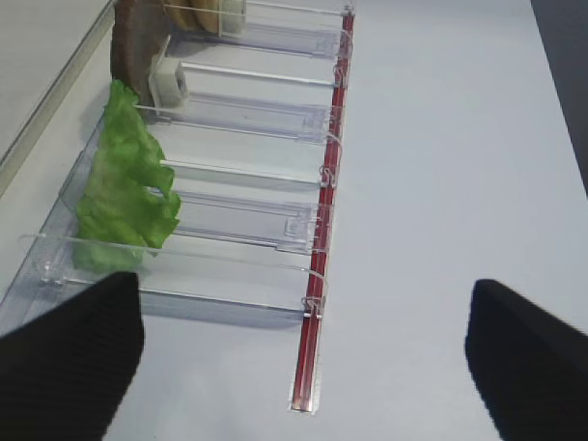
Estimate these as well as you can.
Quick one: lateral offset from the jaws to the lettuce leaf? Report lengths in centimeters. Answer in a sentence.
Answer:
The lateral offset of the lettuce leaf from the gripper fingertips is 11.0 cm to the left.
remaining fingertip advance to the red strip? Report lengths in centimeters. Answer in a sentence.
Answer:
The approach-axis offset between the TCP and the red strip is 20.3 cm.
In this picture, the red strip is left of the gripper or right? Answer in a sentence.
Answer:
With respect to the fingers, the red strip is located on the right.
fingertips to the lettuce leaf, forward component along the gripper's pointing direction only? Report lengths in centimeters. Answer in a sentence.
Answer:
The fingertips would draw level with the lettuce leaf after a forward move of 15.5 cm.
